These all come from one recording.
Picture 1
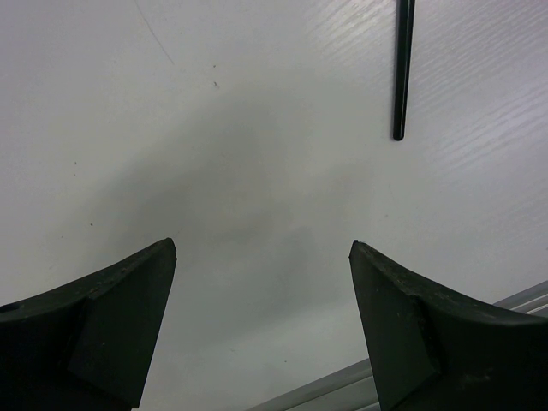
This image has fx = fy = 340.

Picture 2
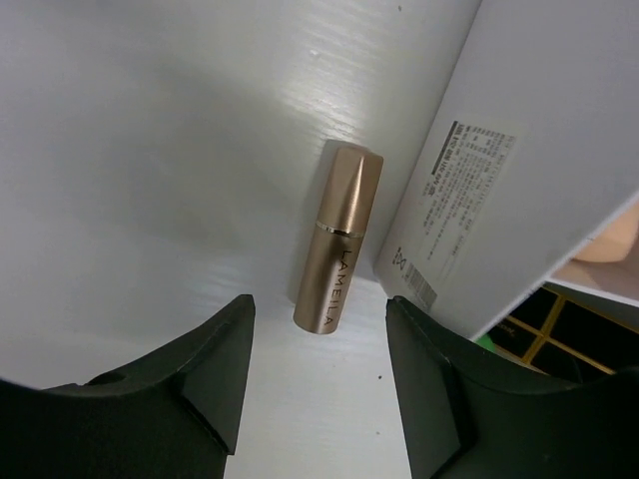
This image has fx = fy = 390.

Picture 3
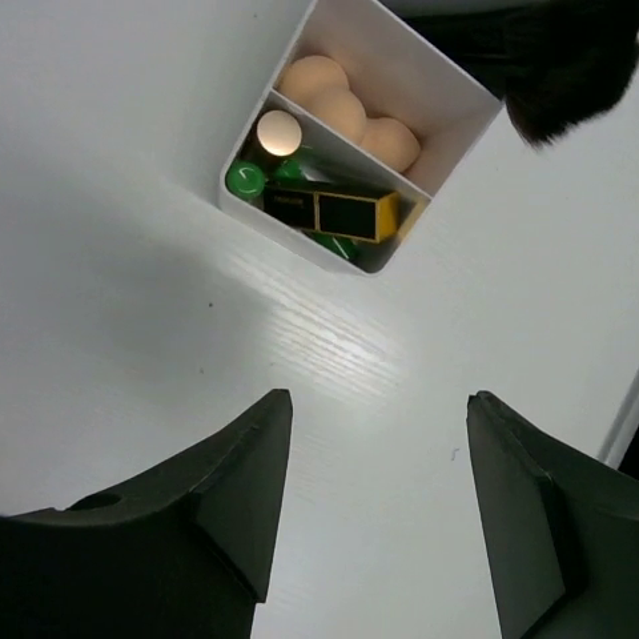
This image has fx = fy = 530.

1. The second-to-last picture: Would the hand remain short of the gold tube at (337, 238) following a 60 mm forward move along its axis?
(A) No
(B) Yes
(A) No
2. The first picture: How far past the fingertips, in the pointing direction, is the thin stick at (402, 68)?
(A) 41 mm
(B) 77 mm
(B) 77 mm
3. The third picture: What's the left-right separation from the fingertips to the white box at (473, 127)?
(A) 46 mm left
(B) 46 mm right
(B) 46 mm right
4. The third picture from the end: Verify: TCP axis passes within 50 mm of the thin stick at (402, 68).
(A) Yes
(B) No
(B) No
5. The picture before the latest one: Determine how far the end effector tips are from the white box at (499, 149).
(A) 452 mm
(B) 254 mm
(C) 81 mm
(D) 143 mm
(C) 81 mm
